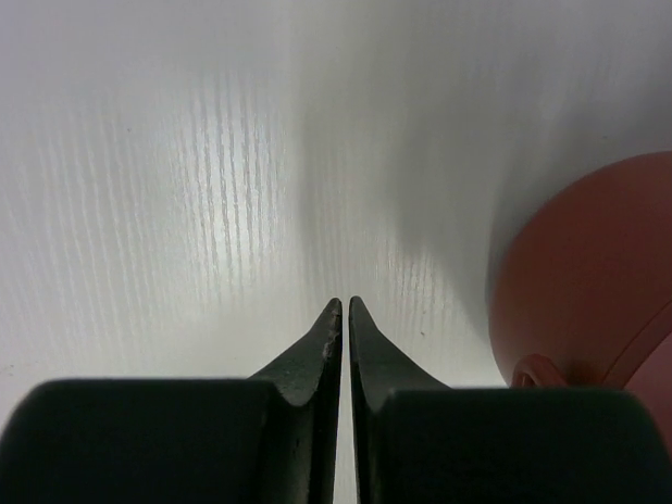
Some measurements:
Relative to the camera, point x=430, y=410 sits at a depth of 3.2 centimeters.
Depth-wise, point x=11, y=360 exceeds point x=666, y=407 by 9.9 centimeters.
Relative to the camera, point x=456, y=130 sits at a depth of 17.8 centimeters.
